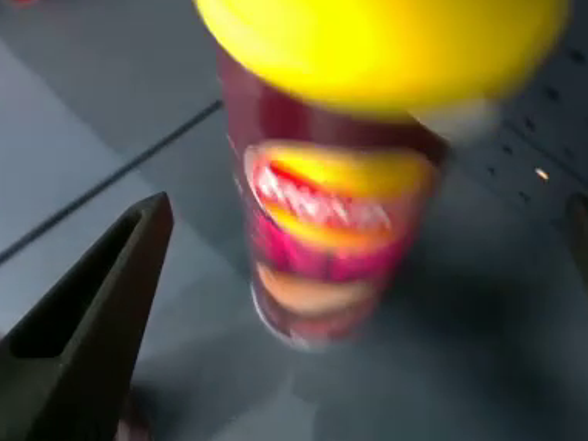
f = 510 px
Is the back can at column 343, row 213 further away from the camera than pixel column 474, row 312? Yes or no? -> No.
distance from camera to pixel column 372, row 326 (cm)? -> 27.3 cm.
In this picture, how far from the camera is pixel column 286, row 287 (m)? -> 0.185 m.
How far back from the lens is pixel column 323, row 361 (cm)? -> 26.3 cm.
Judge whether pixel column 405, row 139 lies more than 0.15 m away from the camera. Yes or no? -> No.
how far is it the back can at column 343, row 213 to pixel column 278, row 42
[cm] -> 4.9 cm.
